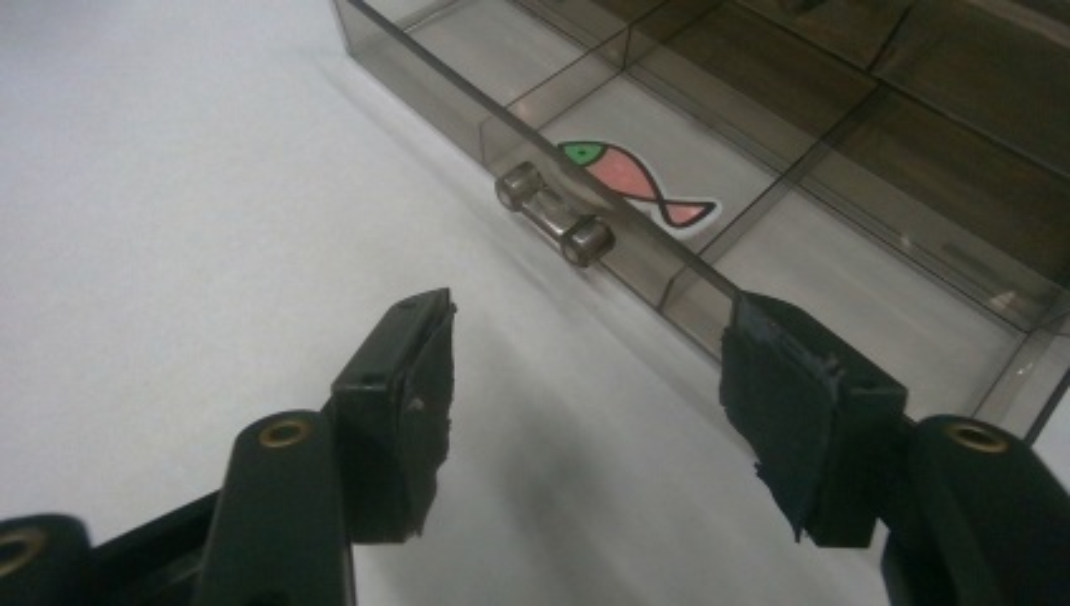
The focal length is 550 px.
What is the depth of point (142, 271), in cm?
15.2
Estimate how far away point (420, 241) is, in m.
0.158
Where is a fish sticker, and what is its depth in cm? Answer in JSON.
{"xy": [685, 215], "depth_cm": 15.8}
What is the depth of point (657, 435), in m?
0.131
